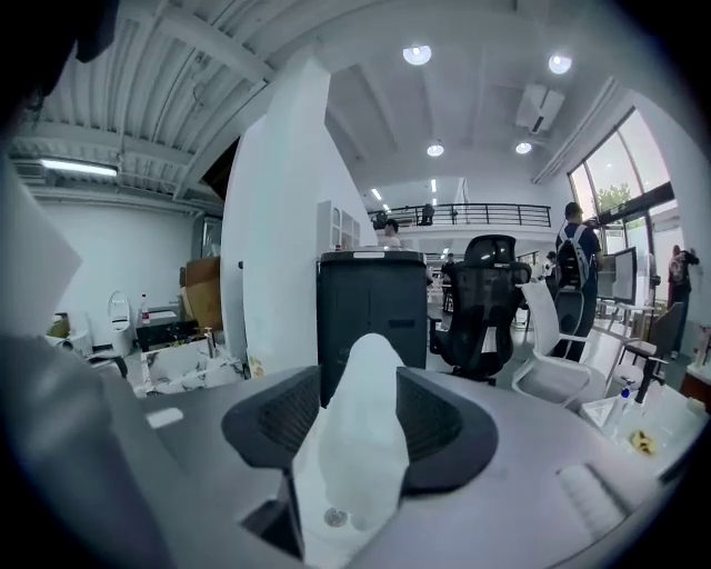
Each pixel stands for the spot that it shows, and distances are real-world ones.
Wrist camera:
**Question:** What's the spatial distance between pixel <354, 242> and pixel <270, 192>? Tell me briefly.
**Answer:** It's about 7.9 feet.

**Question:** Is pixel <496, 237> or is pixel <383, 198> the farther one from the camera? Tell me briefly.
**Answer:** Pixel <383, 198> is deeper.

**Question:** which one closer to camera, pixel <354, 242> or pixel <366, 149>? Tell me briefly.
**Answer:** Pixel <354, 242>, by the look of it.

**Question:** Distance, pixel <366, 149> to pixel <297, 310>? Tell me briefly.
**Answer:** 22.6 feet or so.

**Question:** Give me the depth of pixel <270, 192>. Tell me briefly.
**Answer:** 1.8 feet from the camera.

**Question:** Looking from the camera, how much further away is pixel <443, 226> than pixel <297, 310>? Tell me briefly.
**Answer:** Just about 15.9 feet.

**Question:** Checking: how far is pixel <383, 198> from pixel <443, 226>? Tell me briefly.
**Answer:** Roughly 9.3 feet.

